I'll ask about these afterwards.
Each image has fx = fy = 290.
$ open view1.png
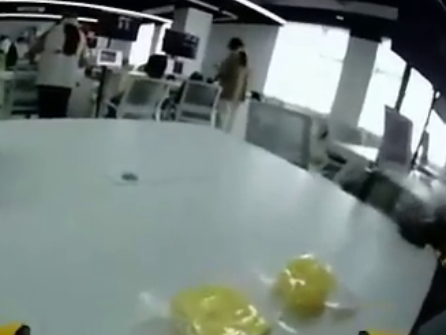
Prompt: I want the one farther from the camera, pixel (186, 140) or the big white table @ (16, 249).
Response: Pixel (186, 140)

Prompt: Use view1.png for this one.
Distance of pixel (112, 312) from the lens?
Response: About 26.4 cm

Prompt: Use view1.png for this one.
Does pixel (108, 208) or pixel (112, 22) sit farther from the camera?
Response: Pixel (112, 22)

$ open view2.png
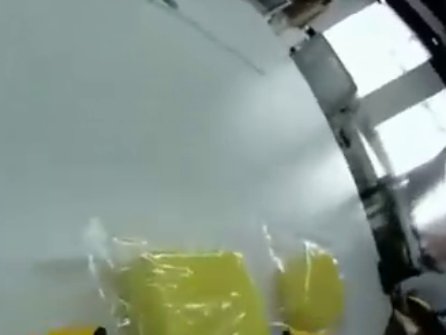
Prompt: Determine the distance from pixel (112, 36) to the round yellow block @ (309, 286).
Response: About 28.1 cm

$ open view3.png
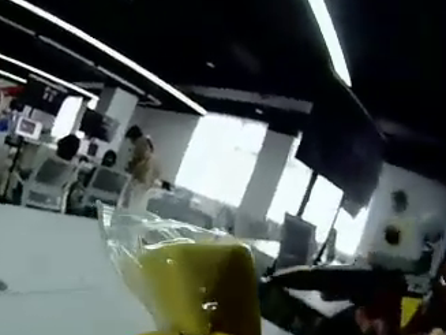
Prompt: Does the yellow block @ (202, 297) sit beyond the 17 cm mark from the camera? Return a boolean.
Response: False

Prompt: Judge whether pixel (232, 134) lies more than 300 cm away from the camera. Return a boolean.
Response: True

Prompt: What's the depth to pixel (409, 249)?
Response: About 26.3 cm

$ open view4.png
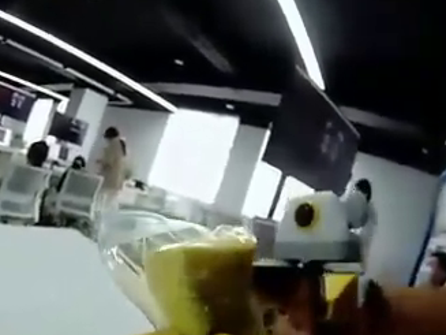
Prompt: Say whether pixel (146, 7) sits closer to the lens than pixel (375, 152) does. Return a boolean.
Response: True

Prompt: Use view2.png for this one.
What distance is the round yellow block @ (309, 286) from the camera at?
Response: About 22.5 cm

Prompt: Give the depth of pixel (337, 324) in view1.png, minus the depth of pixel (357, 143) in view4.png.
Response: -90.0 cm

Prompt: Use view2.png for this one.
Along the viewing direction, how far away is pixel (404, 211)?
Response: About 81.6 cm

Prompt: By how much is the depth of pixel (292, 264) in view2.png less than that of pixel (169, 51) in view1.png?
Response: 318.2 cm

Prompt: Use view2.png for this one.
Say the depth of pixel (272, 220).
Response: About 29.3 cm

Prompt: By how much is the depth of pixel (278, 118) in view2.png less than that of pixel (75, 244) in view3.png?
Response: 37.2 cm

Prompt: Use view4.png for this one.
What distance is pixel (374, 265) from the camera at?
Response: About 337.2 cm

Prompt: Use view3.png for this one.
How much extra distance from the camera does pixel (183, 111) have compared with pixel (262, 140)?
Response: About 97.1 cm

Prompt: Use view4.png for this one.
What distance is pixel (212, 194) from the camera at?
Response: About 492.1 cm

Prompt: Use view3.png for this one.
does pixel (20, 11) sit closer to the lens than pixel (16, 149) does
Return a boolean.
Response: False

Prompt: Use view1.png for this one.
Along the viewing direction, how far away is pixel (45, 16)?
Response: About 467.4 cm

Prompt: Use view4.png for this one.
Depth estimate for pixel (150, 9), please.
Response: About 272.2 cm

